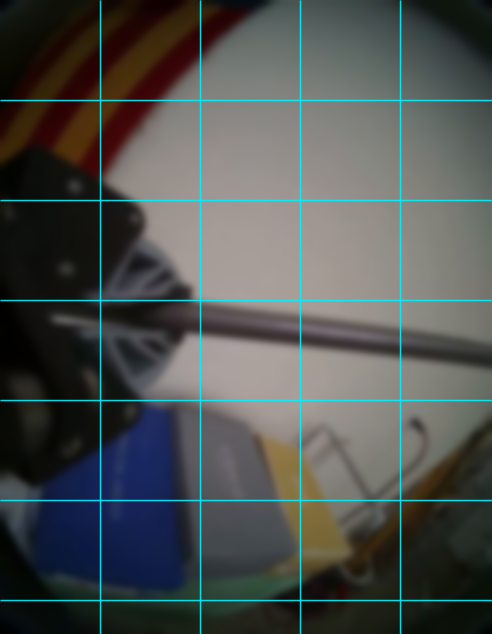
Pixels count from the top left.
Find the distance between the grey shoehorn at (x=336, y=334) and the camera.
approximately 126 mm
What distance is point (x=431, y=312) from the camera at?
approximately 552 mm
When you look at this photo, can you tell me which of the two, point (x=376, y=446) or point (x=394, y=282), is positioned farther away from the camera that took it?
point (x=376, y=446)
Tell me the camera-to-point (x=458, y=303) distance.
approximately 564 mm
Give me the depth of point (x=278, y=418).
approximately 621 mm
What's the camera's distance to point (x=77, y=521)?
approximately 198 mm
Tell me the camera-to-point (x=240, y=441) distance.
approximately 467 mm
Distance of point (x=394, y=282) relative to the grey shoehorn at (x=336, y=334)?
approximately 462 mm
